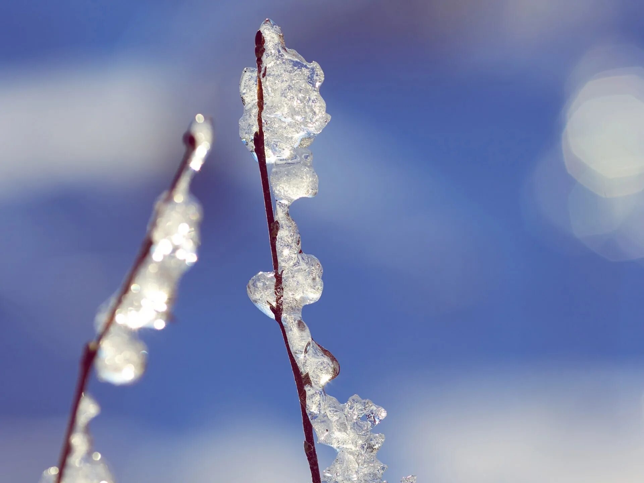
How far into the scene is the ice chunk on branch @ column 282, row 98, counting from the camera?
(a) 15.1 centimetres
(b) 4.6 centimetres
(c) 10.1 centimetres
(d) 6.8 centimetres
(a)
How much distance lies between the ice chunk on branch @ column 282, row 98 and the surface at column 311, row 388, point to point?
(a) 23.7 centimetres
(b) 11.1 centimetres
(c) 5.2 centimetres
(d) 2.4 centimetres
(c)
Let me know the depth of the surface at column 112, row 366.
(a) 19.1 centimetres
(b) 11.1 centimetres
(b)
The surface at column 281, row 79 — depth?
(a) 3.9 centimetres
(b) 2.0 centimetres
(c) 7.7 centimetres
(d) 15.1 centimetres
(d)
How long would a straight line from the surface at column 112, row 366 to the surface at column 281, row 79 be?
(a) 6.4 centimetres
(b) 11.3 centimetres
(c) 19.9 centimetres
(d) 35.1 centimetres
(a)
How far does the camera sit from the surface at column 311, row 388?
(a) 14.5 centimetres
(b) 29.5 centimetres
(a)
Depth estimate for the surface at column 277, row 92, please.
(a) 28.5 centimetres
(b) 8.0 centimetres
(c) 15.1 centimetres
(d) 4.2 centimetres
(c)
